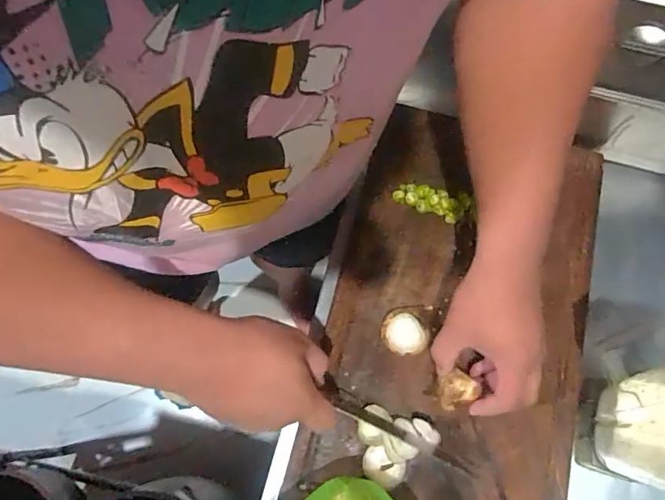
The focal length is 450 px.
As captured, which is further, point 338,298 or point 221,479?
point 221,479

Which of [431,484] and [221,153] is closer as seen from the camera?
[221,153]

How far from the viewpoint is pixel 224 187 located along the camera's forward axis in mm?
316

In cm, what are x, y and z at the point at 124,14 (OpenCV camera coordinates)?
(-8.4, -9.6, 20.2)

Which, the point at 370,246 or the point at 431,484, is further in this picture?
the point at 370,246

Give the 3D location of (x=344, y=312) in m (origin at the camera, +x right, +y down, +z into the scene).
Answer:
(0.016, 0.075, 0.532)

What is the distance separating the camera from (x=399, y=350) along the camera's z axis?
1.604ft

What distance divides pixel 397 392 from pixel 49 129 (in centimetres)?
39.9

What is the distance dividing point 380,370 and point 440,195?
0.746 ft

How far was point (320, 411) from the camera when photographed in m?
0.401

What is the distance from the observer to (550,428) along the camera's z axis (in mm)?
470

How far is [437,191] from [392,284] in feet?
0.431

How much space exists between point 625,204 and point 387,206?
1.260 feet

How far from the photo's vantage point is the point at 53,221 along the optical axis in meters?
0.302

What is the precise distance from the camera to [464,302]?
0.415 metres

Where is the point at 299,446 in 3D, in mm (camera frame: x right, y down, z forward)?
(-35, 218, 493)

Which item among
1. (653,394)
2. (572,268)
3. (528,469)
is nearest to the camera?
(653,394)

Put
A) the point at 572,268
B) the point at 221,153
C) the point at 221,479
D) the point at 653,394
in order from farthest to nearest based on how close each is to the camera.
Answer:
the point at 221,479 > the point at 572,268 > the point at 653,394 > the point at 221,153

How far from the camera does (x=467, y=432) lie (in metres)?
0.476

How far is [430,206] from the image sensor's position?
558mm

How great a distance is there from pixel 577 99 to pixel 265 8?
26.5cm

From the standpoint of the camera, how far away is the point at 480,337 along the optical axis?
1.304ft

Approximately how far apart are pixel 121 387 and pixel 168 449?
232 mm
